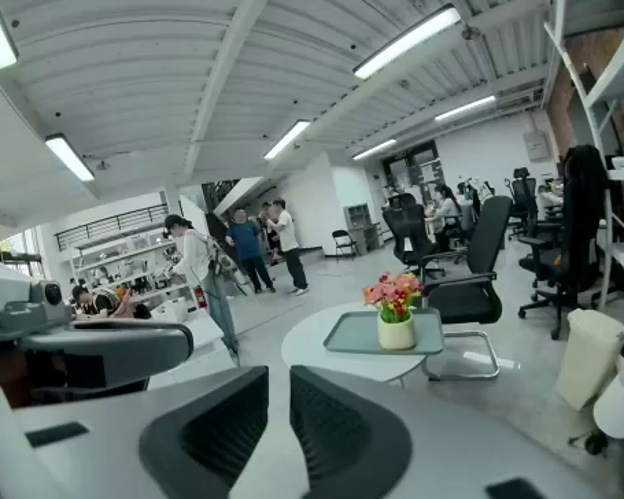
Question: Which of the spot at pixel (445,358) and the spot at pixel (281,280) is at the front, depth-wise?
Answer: The spot at pixel (445,358)

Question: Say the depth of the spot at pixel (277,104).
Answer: Approx. 2.69 m

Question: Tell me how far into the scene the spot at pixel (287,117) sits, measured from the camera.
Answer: Approx. 3.12 m

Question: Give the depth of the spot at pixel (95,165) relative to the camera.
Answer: Approx. 1.79 m

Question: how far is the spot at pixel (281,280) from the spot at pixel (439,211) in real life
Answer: Approx. 3.09 m

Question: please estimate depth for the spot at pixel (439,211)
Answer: Approx. 2.88 m

